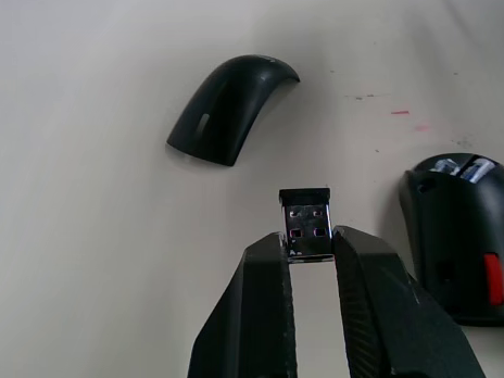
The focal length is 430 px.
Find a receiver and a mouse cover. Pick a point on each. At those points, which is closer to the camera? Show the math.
Receiver: pixel (305, 224), depth ≈ 10.9 cm
Mouse cover: pixel (228, 108), depth ≈ 28.6 cm
Comparison: 10.9 < 28.6
Closer to the camera: receiver
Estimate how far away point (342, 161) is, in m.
0.27
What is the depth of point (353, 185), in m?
0.26
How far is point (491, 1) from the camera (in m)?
0.35
